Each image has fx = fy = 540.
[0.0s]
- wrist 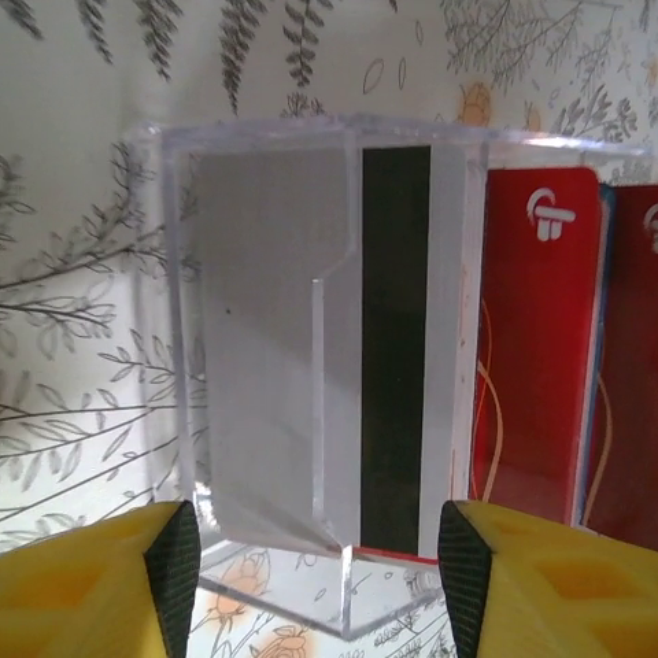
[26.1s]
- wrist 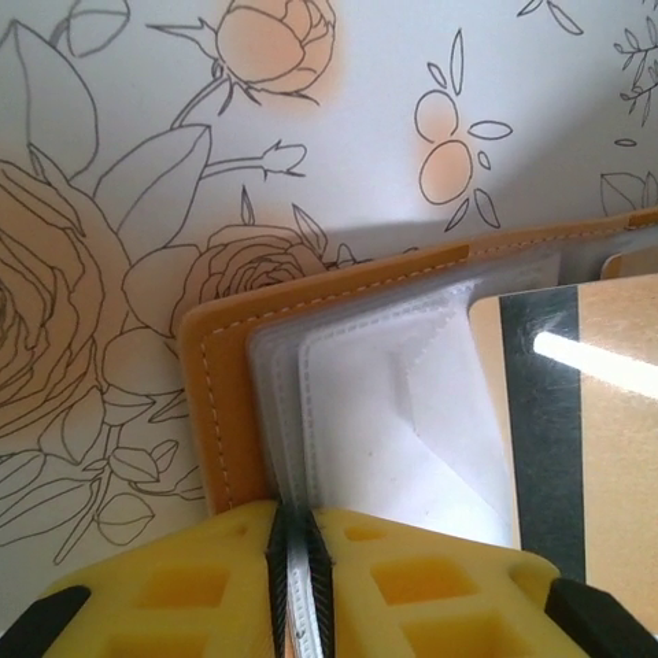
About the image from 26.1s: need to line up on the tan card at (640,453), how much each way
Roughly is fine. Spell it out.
Right by six centimetres / up by one centimetre.
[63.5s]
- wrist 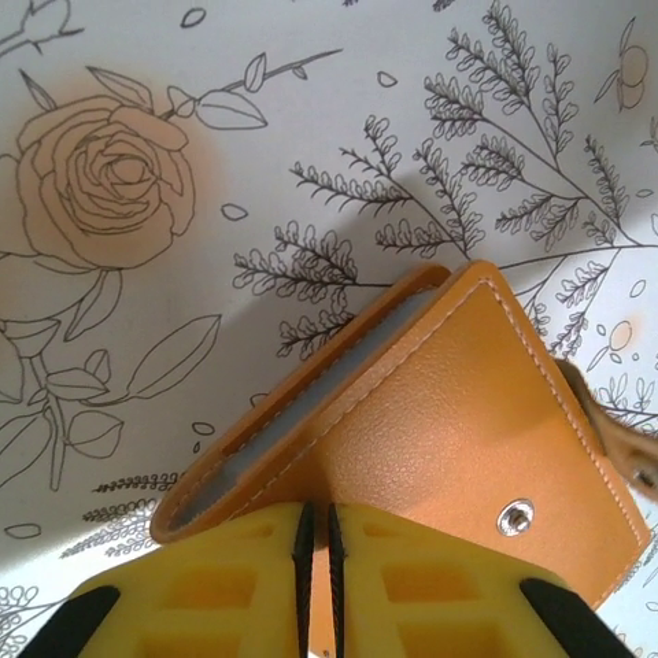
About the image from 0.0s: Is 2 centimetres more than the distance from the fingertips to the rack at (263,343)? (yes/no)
No.
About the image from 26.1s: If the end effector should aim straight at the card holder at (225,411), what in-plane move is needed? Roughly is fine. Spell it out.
Left by two centimetres / up by two centimetres.
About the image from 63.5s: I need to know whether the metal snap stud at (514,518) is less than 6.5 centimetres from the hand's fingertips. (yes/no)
Yes.
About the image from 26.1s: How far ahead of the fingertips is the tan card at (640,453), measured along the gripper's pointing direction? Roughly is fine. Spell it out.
One centimetre.
